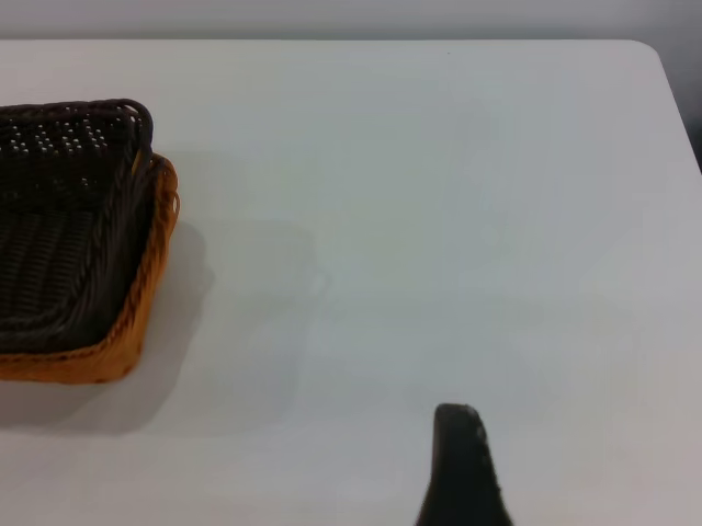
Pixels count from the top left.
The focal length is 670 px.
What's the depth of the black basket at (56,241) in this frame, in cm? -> 56.8 centimeters
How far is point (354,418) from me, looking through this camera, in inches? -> 19.5 inches
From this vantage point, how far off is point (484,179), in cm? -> 62.0 centimeters
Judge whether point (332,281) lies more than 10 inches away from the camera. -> yes
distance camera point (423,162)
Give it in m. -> 0.633 meters
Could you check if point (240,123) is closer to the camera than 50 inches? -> yes
